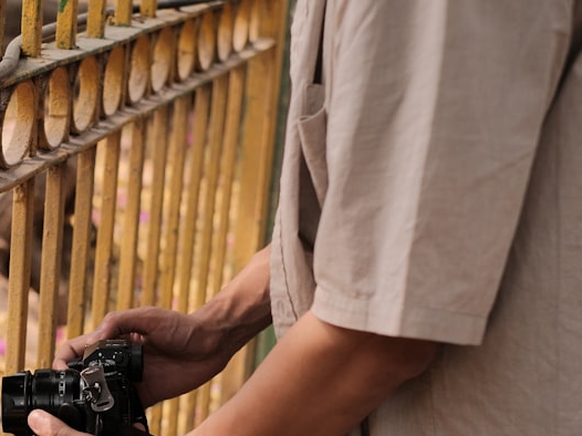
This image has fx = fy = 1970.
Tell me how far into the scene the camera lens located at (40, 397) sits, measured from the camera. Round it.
177 centimetres
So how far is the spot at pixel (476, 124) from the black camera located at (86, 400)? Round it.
47 centimetres
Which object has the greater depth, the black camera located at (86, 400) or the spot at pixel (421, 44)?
The black camera located at (86, 400)
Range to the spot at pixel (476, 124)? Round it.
143 centimetres
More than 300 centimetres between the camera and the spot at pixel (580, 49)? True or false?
False
